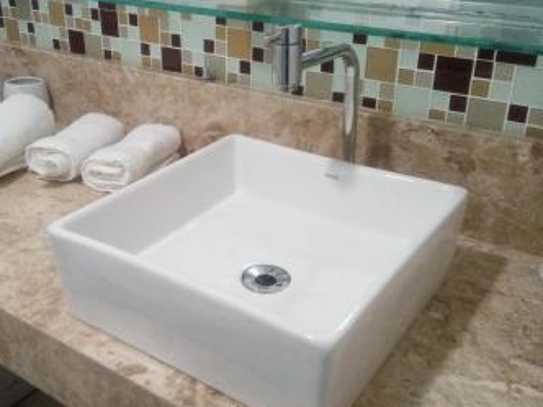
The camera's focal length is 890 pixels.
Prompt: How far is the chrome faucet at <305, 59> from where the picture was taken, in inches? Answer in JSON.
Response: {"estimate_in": 40.7}

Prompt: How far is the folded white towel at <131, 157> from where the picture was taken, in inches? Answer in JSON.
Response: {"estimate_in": 49.1}

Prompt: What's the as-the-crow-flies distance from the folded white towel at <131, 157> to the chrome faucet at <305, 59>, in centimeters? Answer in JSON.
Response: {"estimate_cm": 33.0}

